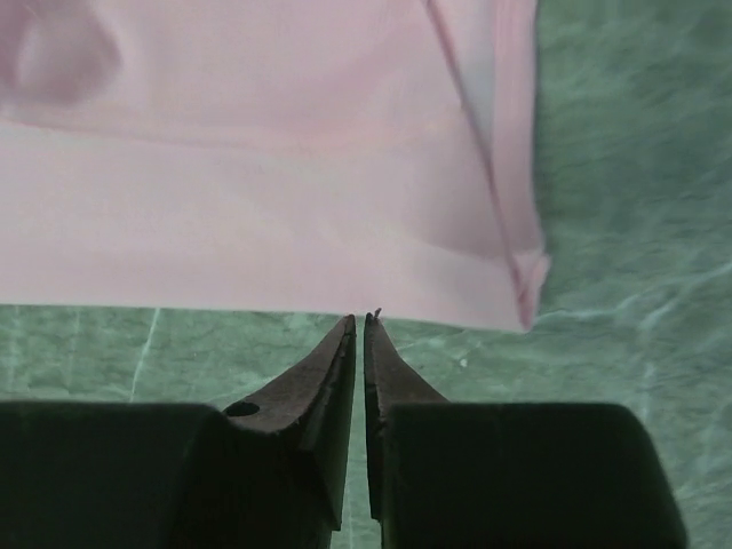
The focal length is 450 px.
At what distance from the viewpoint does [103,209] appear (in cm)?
20.9

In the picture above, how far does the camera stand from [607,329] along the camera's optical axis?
0.211 meters

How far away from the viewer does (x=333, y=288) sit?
21.8 centimetres

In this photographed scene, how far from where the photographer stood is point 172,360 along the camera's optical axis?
0.257 meters

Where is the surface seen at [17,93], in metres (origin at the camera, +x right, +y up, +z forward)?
(-0.146, 0.073, 0.182)

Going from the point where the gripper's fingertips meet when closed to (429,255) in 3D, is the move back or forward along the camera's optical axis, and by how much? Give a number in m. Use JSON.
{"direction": "forward", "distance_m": 0.052}

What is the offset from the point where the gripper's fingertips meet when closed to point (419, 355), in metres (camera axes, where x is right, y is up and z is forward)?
(0.028, -0.024, 0.084)

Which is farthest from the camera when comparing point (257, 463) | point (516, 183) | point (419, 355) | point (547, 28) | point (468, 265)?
point (419, 355)

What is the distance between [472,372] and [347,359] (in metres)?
0.143

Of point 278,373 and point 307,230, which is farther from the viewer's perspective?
point 278,373

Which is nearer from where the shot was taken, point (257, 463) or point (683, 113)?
point (257, 463)

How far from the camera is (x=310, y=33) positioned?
159 millimetres

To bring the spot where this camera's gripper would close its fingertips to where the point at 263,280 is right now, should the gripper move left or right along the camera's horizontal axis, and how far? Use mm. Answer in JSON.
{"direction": "left", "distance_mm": 49}

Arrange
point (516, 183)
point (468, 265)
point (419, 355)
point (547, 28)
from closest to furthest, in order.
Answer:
1. point (547, 28)
2. point (516, 183)
3. point (468, 265)
4. point (419, 355)

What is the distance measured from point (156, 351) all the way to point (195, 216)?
3.81 inches

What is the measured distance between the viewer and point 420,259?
20.3cm

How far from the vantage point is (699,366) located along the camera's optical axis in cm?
21.6

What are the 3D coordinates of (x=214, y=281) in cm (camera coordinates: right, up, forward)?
(-8.0, -0.5, 22.4)

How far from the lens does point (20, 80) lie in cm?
17.9

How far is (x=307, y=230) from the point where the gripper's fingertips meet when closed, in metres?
0.070

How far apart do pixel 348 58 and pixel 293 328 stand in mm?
133

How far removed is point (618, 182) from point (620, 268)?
0.131 feet

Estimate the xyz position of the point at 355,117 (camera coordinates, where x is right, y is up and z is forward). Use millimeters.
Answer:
(-8, 60, 174)

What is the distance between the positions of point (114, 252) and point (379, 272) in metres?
0.132

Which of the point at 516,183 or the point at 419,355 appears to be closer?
the point at 516,183

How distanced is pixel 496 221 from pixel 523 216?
0.036 ft

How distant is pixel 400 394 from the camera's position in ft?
0.277
